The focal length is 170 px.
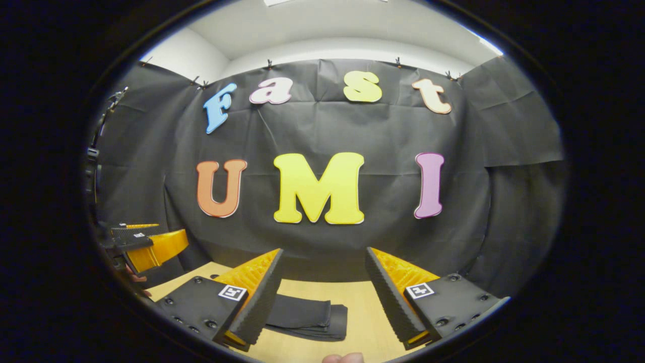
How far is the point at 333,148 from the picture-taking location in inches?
25.05

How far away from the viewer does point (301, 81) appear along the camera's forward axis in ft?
2.220

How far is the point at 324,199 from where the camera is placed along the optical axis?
0.613m

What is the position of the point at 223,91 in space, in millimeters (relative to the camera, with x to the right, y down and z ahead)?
(-622, -668, 696)

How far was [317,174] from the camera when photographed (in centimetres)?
63.1

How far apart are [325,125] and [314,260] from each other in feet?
2.145

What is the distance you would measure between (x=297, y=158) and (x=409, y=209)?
1.704ft

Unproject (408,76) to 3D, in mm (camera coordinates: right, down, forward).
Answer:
(506, -732, 650)

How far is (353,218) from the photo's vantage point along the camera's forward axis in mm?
603

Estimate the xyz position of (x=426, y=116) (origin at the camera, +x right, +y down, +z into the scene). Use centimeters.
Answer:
(51.3, -39.1, 62.4)

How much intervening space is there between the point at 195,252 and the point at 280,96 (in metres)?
1.058

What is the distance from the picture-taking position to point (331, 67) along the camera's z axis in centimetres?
66.6

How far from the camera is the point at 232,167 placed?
628mm

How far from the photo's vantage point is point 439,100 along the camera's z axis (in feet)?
2.021

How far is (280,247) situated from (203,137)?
75.7 centimetres

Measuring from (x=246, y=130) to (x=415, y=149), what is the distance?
782 millimetres

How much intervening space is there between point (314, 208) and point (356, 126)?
0.426 meters

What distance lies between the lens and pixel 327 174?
2.043 feet
